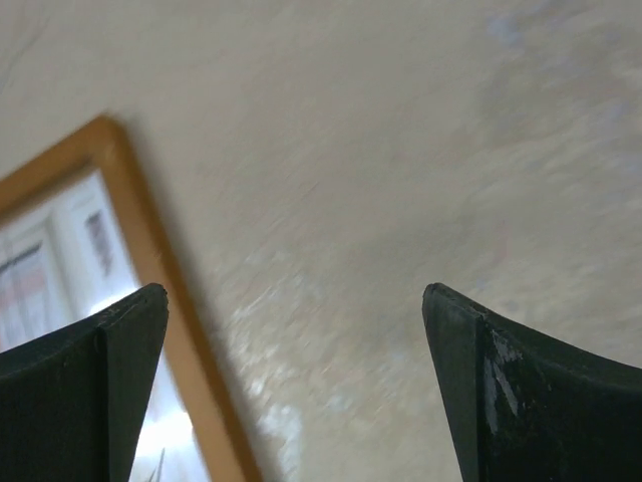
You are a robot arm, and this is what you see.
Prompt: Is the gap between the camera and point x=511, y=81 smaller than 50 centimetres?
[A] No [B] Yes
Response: B

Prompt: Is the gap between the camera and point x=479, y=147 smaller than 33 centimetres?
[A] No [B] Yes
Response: B

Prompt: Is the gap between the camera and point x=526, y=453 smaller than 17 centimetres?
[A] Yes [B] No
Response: A

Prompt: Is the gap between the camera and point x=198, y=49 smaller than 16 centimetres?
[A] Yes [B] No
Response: B

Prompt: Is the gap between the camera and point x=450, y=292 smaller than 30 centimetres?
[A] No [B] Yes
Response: B

